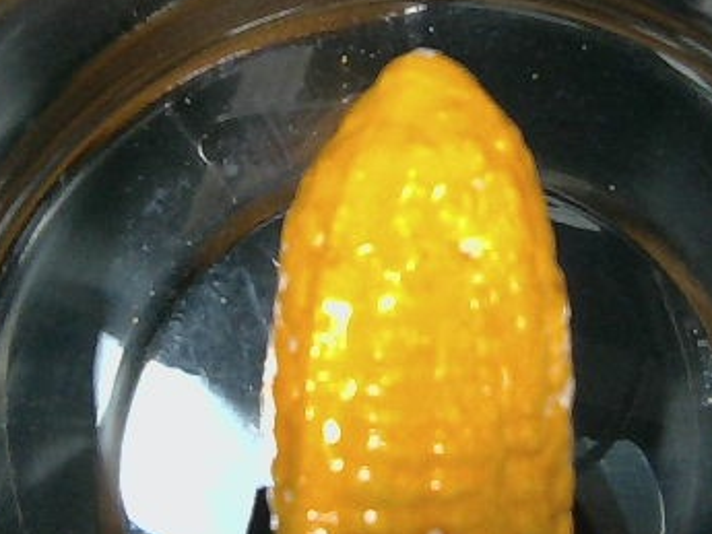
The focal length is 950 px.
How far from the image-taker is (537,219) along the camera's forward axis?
0.449 ft

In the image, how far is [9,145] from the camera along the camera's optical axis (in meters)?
0.151

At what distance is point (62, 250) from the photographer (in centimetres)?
19.3

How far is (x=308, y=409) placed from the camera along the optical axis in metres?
0.131

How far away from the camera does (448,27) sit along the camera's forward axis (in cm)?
17.8

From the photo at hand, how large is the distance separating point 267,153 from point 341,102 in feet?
0.074

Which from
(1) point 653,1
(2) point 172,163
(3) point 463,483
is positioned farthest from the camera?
(2) point 172,163

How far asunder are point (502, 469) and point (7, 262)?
10.6cm

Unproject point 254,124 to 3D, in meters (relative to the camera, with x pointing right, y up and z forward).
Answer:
(-0.022, 0.031, 0.204)

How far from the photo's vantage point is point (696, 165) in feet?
0.599

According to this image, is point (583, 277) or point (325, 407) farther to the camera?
point (583, 277)

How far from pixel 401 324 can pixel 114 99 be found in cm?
7.3

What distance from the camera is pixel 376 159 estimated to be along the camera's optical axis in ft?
0.434

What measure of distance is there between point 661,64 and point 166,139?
9.9 cm

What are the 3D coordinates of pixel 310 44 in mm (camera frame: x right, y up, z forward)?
(-9, 45, 190)

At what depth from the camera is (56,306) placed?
0.214 m

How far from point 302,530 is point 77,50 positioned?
3.09 inches

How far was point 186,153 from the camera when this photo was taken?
0.685 ft

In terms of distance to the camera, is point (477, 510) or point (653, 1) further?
point (653, 1)

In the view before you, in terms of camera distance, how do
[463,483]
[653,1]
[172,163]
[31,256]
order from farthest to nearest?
[172,163] > [31,256] > [653,1] > [463,483]

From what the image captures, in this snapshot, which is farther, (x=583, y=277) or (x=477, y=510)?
(x=583, y=277)

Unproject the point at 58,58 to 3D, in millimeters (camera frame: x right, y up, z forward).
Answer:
(-45, 31, 141)
